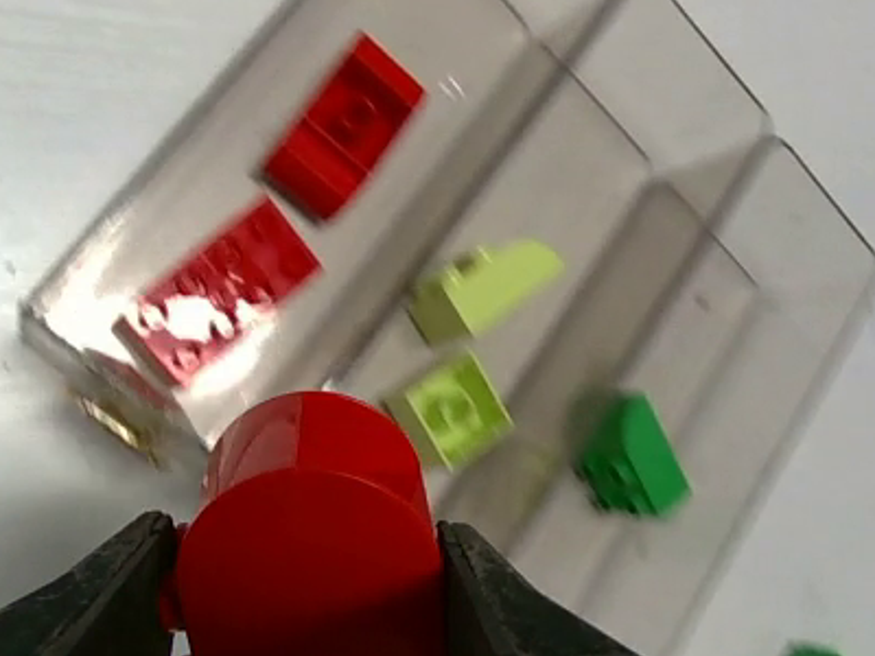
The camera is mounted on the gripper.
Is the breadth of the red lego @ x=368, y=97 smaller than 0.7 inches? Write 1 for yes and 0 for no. 0
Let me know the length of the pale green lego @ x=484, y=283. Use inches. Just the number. 2.1
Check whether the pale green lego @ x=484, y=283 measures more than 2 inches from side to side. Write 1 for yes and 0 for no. 0
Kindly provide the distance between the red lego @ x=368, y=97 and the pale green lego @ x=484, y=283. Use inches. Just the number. 3.0
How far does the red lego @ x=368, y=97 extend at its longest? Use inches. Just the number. 2.3
